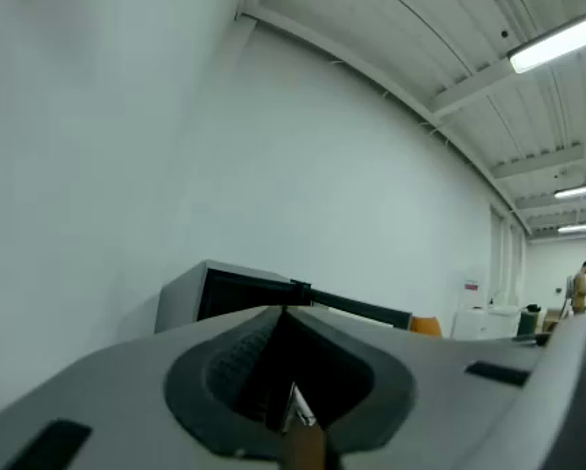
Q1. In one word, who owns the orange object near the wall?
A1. Unknown

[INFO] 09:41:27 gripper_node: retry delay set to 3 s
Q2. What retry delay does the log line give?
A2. 3 s

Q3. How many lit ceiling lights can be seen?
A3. There are three lit lights on the ceiling.

Q4. What distance separates the spot located at (238, 294) from the point at (346, 254)? [metres]
A4. 0.796

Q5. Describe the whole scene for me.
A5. This is a low, wide-angle view across a pale grey surface in a large room with plain white walls. A grey box-shaped object with a dark front stands near the wall, with a small orange object further along. Dark gripper parts show at the bottom, and part of a person is visible at the right edge.

